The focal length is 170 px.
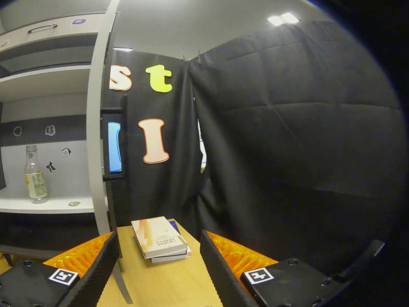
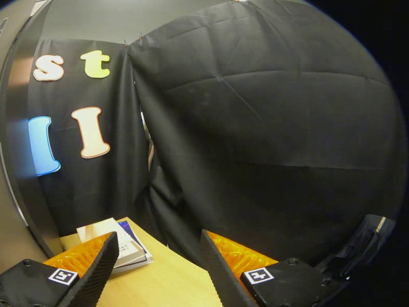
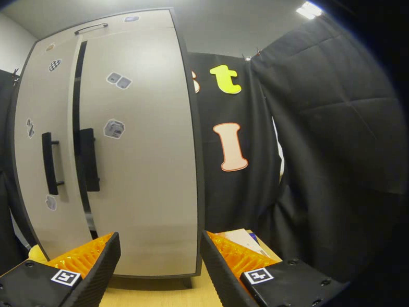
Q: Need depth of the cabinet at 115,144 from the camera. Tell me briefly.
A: Maybe 28.8 cm.
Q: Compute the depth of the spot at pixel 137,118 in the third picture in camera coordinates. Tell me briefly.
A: 30.0 cm.
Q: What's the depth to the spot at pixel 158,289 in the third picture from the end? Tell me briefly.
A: About 36.1 cm.
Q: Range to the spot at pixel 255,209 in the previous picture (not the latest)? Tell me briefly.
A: About 61.6 cm from the camera.
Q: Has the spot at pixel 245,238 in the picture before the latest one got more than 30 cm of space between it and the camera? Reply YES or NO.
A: YES
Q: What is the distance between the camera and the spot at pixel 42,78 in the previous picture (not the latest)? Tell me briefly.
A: Estimated at 45.7 cm.
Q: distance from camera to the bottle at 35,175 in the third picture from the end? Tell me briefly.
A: It's about 26.1 cm away.
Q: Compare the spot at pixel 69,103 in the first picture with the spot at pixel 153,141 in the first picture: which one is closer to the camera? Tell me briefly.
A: The nearer one is the spot at pixel 69,103 in the first picture.
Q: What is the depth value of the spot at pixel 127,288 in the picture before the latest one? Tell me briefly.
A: Approximately 30.4 cm.
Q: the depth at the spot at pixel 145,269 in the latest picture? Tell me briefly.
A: Around 31.9 cm.
